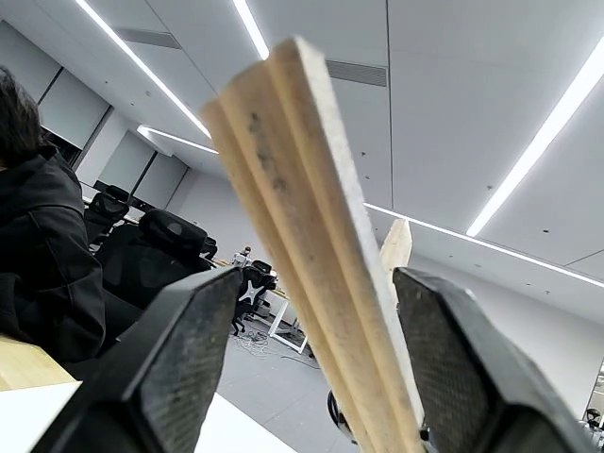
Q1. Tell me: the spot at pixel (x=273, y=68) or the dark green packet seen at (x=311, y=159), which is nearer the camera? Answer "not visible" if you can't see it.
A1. not visible

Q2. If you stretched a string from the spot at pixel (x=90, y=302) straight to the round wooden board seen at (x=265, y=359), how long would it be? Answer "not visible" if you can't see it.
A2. not visible

Q3. Where in the image can you see a wooden bar? Answer "not visible" if you can't see it.
A3. (x=311, y=245)

